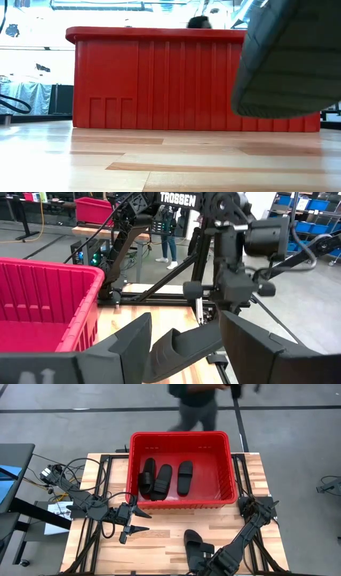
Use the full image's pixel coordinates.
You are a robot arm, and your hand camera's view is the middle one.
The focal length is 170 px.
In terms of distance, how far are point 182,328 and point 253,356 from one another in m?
0.578

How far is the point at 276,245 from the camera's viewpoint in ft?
0.945

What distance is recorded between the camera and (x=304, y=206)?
458.8cm

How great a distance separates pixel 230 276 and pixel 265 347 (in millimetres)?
284

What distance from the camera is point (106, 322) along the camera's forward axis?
0.615m

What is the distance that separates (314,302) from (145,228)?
11.774 feet

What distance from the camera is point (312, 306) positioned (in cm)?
282.9

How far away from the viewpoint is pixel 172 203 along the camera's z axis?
39.3cm

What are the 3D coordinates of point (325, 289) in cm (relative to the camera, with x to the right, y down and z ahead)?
(316.9, 0.5, 351.7)

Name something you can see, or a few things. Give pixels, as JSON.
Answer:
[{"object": "slide", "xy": [181, 347]}]

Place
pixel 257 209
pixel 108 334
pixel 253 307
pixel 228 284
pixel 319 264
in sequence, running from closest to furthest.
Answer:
pixel 228 284, pixel 108 334, pixel 253 307, pixel 257 209, pixel 319 264

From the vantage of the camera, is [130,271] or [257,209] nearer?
[130,271]

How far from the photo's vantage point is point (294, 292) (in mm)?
3228

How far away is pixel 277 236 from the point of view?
28.5 centimetres

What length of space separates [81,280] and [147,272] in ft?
8.297

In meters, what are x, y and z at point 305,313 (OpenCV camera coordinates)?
(2.057, 0.370, 2.610)

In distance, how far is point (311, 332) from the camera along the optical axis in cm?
219.9

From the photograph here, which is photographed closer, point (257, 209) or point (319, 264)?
point (257, 209)
